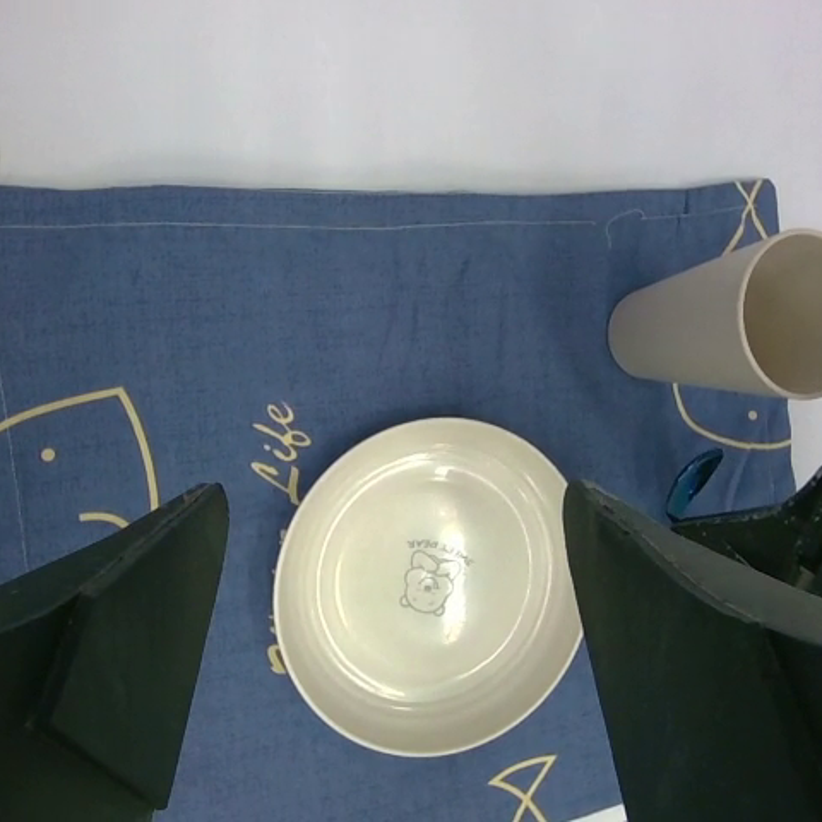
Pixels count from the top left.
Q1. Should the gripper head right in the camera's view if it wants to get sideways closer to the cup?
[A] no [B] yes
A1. [B]

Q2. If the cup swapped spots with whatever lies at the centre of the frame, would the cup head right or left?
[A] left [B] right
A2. [A]

